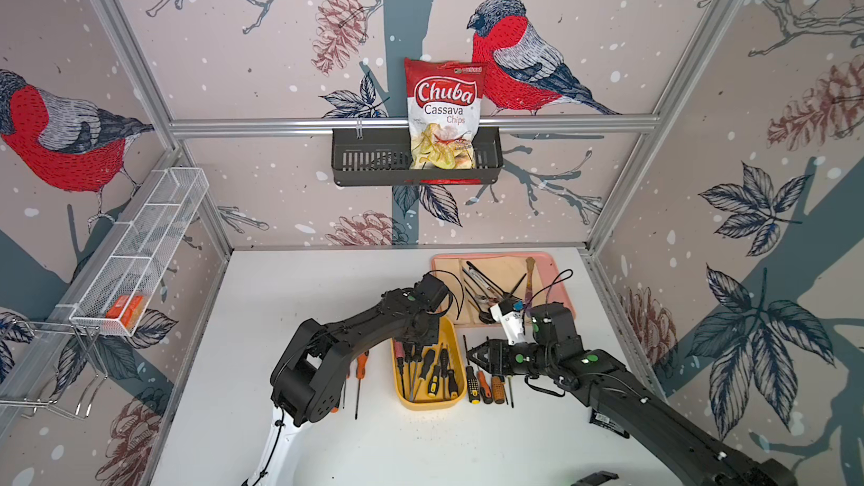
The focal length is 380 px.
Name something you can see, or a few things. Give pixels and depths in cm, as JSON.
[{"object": "brown handled screwdriver", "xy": [499, 392], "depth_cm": 90.1}, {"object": "orange item in shelf", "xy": [134, 306], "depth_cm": 67.9}, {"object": "white wire mesh shelf", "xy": [119, 283], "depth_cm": 74.1}, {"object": "black spoon", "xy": [508, 298], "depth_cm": 109.5}, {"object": "Chuba cassava chips bag", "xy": [444, 98], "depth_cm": 83.0}]
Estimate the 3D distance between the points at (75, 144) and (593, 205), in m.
1.311
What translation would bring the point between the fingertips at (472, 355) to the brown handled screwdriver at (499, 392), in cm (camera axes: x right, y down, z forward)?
8.2, 10.4, 8.7
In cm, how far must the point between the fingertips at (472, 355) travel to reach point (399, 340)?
17.1
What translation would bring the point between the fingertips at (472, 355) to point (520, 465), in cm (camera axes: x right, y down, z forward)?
10.6, 23.9, 1.4
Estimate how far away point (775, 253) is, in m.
0.689
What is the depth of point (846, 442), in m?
0.584
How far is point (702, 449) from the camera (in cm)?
45.0
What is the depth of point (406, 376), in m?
0.938
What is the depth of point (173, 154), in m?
0.961
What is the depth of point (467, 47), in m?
0.854
